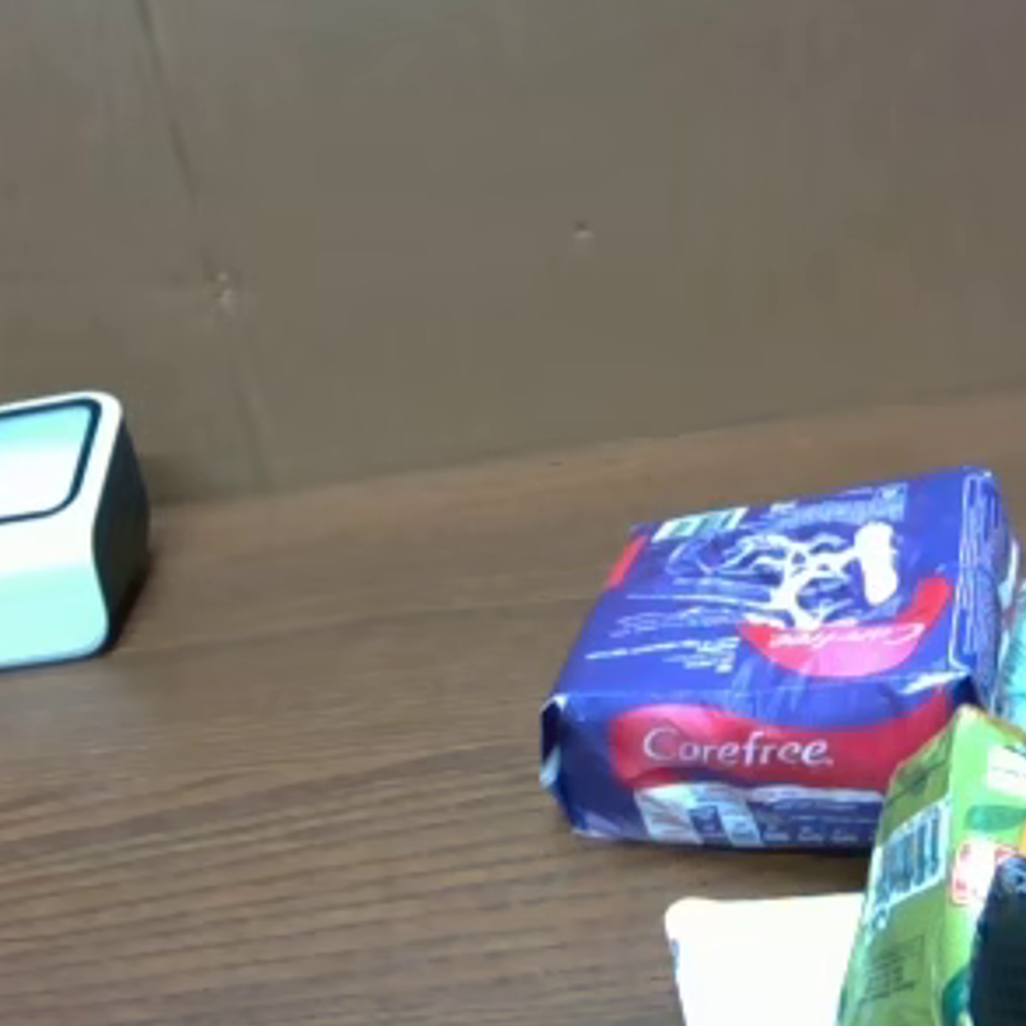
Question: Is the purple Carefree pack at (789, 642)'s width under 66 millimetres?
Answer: No

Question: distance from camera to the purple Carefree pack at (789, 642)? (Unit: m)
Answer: Somewhere near 0.319 metres.

